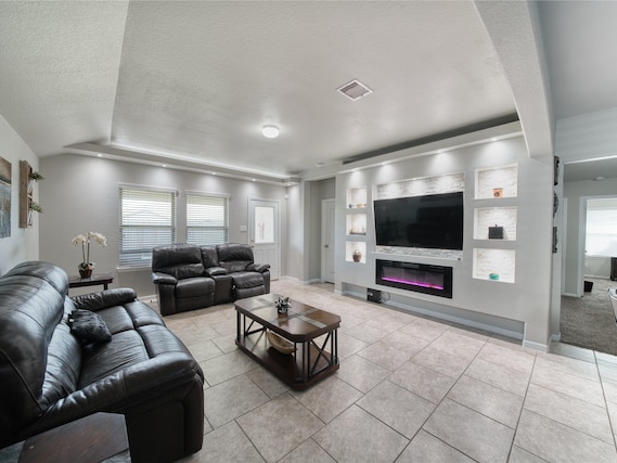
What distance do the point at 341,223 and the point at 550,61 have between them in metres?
3.74

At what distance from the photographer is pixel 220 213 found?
589 cm

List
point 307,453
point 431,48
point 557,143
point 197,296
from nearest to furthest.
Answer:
point 307,453 → point 431,48 → point 557,143 → point 197,296

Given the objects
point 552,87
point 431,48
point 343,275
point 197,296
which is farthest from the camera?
point 343,275

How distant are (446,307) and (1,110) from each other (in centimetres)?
566

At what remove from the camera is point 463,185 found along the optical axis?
3669 mm

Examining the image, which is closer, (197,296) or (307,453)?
(307,453)

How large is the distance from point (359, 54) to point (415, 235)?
9.75ft

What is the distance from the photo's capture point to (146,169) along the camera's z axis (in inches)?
192

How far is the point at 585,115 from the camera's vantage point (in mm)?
2870

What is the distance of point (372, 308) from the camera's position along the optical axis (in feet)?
14.5

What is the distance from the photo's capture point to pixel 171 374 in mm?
1450

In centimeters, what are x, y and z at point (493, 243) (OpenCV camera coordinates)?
(250, 16, 331)

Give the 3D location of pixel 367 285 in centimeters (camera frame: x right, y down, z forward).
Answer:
(114, 105, 482)

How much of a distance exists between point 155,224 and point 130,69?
3.42 meters

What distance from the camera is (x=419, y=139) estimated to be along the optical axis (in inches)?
160

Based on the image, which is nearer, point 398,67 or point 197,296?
point 398,67

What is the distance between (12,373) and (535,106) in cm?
367

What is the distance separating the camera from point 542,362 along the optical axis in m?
2.66

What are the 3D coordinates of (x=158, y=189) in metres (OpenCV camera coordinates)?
(-2.95, -0.84, 4.99)

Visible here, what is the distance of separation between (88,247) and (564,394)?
6112 mm

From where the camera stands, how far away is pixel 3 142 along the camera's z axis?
2384mm

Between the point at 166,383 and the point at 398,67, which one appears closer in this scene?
the point at 166,383
